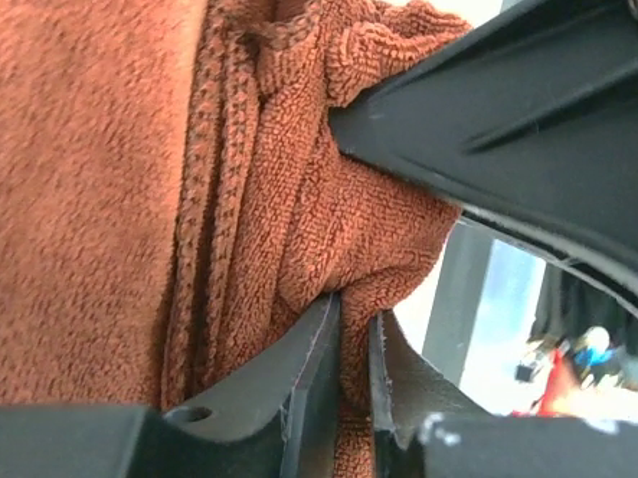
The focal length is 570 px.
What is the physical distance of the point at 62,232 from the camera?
9.9cm

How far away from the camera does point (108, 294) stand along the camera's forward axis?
108 millimetres

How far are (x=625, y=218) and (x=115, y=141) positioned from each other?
0.095 metres

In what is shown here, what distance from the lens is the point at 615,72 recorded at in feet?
0.329

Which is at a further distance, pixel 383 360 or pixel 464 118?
pixel 464 118

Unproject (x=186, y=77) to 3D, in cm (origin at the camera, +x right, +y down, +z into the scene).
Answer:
(-2.5, -3.1, 11.3)

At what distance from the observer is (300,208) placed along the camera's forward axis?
127 millimetres

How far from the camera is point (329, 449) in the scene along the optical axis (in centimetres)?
11.2

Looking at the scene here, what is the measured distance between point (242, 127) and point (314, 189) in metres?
0.020

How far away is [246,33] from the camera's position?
11.9cm

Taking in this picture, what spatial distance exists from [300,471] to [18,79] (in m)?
0.070

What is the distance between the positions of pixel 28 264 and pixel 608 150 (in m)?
0.106

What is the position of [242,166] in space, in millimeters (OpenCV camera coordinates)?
(-16, -15, 120)

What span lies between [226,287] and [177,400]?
2.6cm

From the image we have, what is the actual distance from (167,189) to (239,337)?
1.45 inches

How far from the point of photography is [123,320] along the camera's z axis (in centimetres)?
11.2

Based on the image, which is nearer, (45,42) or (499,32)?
(45,42)

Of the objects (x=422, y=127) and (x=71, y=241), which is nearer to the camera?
(x=71, y=241)

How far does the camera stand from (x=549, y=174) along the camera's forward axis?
11.0 cm

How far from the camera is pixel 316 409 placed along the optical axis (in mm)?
90

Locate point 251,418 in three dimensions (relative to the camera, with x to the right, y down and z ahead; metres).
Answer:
(-0.008, 0.023, 0.072)
